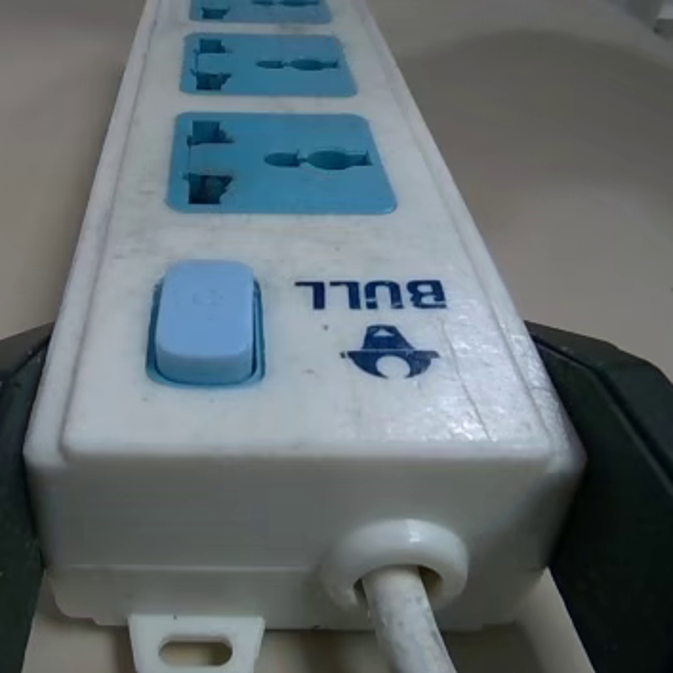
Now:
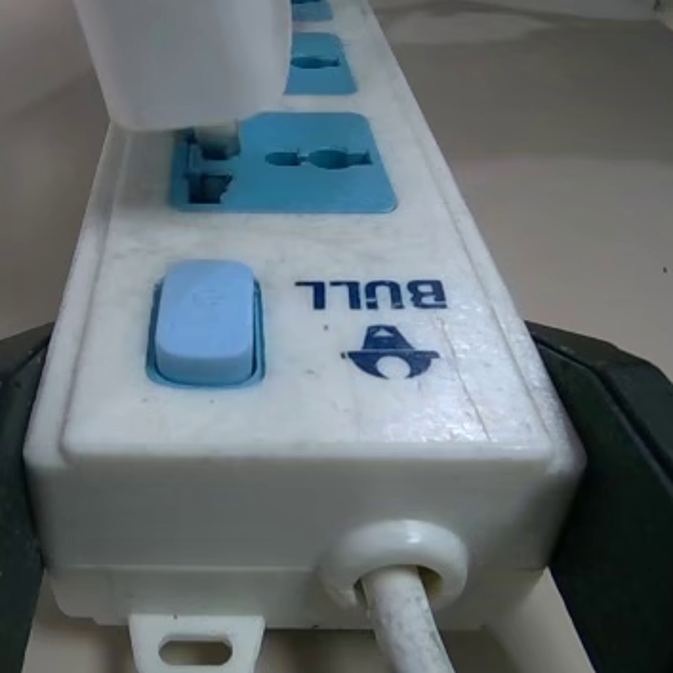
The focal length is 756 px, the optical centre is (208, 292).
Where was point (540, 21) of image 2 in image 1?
[538, 36]
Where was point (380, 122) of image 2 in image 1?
[379, 124]
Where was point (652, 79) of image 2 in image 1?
[649, 92]
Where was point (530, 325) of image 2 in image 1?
on the gripper
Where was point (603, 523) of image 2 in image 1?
on the gripper
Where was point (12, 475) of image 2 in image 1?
on the gripper
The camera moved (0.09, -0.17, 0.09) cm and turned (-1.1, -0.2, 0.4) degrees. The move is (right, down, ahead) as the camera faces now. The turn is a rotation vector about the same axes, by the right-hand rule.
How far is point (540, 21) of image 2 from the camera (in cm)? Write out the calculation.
In image 1: (538, 36)
Lens distortion: small
With the camera's turn undone = (538, 36) rotated by (1.1, 0.2, -0.4) degrees = (542, 17)
Disparity in y = 17 - 21 = -4 px, too small to triangulate
Depth by eye ≈ 24.9 cm
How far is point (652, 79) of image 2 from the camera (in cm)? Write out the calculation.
In image 1: (649, 92)
Lens distortion: too large to triangulate
Depth by eye ≈ 21.5 cm
